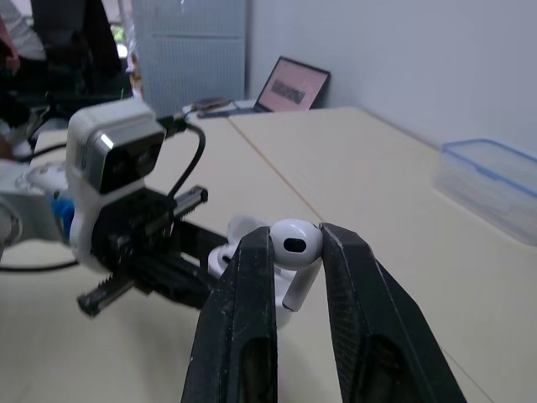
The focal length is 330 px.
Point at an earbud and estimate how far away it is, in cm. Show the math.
Location: (297, 239)
Endpoints: (296, 219), (296, 269)
Size in the image = 269 − 219 = 50 px
Real size ≈ 1.5 cm
Distance = focal length × real size ÷ size in the image = 330 × 1.5 ÷ 50 = 9.9 cm
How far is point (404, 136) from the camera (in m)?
0.774
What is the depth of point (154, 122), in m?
0.177
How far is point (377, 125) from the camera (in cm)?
81.5
